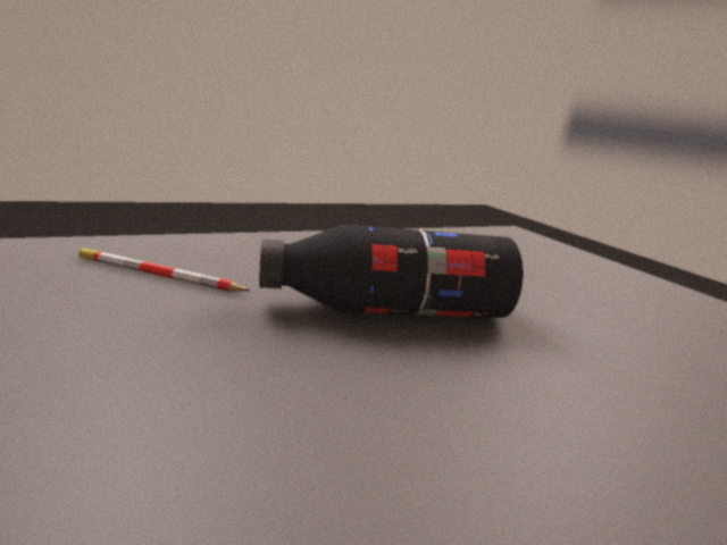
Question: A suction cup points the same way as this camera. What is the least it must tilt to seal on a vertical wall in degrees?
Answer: 20 deg

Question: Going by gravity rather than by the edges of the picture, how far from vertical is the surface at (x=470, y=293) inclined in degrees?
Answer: 4 deg

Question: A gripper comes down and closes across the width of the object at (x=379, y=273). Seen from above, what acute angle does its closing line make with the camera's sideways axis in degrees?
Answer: 79 deg

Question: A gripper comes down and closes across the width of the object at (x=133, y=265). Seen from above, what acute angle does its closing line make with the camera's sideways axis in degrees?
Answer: 77 deg

